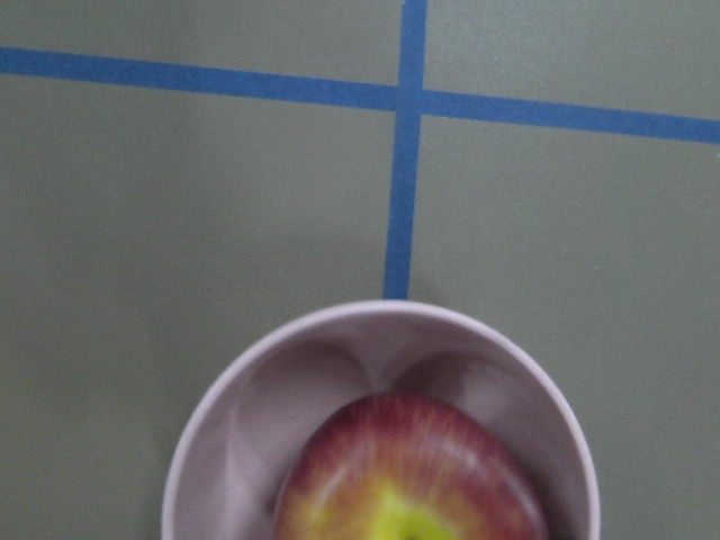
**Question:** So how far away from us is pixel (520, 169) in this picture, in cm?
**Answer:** 20.8 cm

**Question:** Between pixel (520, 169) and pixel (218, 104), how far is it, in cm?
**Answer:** 12.0 cm

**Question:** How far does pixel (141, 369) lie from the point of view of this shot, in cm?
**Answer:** 19.5 cm

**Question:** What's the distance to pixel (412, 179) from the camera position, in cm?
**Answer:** 20.5 cm

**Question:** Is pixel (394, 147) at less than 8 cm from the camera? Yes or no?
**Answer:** No

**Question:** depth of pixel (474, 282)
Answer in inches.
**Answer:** 8.1 in

